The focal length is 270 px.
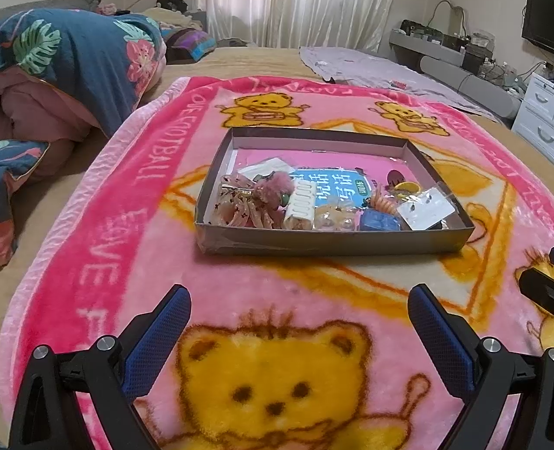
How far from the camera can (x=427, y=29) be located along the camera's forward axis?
79.39 inches

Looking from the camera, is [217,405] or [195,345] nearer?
[217,405]

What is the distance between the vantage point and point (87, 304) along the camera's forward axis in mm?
204

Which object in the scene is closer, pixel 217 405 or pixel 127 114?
pixel 217 405

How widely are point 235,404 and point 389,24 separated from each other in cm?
333.0

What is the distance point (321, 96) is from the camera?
637 mm

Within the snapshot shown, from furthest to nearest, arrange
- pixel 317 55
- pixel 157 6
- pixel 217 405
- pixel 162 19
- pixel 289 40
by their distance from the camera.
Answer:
1. pixel 289 40
2. pixel 157 6
3. pixel 162 19
4. pixel 317 55
5. pixel 217 405

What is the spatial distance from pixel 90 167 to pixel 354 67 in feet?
3.788

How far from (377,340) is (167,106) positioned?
0.589 metres

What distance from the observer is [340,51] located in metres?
1.424

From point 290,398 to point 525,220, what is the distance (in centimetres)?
47.4

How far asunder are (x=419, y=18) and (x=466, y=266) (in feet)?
10.874

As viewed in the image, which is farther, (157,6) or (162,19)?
(157,6)

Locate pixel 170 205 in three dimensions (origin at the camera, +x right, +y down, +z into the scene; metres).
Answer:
(-0.133, -0.024, 0.314)

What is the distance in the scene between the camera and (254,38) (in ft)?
7.176

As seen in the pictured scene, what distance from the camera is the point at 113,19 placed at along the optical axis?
35.5 centimetres

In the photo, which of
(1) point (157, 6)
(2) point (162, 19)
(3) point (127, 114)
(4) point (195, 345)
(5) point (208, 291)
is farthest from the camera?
(1) point (157, 6)

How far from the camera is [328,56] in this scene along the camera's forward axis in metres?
1.221

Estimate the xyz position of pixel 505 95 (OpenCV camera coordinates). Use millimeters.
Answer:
(1525, -869, 1145)

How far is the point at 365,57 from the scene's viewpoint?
54.97 inches

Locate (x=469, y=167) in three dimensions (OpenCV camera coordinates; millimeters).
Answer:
(385, -113, 427)

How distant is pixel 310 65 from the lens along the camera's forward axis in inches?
39.20

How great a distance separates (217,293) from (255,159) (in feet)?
0.757
